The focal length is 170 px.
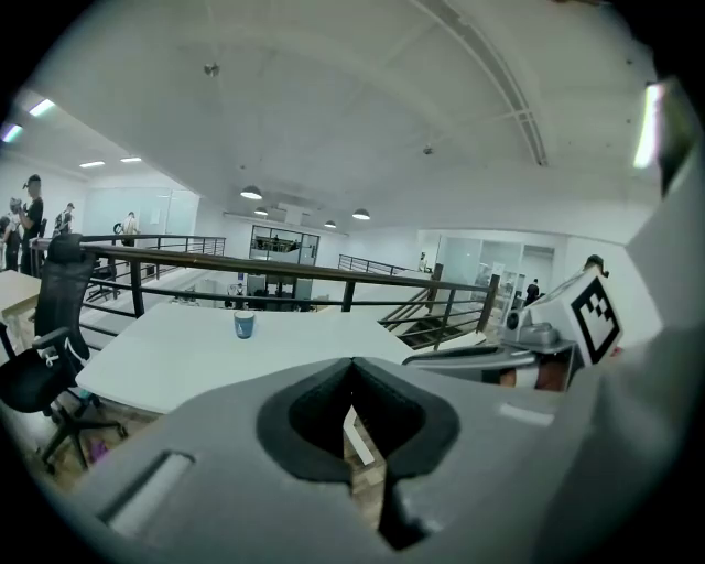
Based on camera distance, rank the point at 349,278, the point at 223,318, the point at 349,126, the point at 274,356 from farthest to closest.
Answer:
the point at 349,126, the point at 349,278, the point at 223,318, the point at 274,356

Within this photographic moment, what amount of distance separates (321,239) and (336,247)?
30.92 inches

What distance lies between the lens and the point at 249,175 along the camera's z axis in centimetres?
426.7

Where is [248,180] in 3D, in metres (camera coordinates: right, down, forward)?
(-3.438, -3.270, 4.469)

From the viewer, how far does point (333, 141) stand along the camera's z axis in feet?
10.192

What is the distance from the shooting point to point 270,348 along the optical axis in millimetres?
565

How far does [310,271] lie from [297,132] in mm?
3765

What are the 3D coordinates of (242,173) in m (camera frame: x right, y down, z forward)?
(-3.370, -3.248, 4.040)

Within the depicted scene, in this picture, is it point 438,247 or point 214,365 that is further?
point 438,247

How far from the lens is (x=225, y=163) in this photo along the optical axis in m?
3.296

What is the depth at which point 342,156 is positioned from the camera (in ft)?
11.925

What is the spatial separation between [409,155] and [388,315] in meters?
3.620

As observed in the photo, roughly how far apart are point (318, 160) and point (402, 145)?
2211 millimetres

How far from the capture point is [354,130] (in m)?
2.716

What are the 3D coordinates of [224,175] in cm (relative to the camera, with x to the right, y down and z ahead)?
(-383.5, -309.3, 374.1)

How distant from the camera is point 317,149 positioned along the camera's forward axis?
3.419 metres

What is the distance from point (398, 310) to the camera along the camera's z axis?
11.899 ft

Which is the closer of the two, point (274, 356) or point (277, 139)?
point (274, 356)

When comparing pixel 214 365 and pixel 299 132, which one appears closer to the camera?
pixel 214 365

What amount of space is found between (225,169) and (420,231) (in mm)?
6467

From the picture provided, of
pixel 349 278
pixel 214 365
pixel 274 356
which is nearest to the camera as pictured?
pixel 214 365

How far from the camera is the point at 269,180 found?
481.9cm

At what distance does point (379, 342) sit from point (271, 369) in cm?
51.5
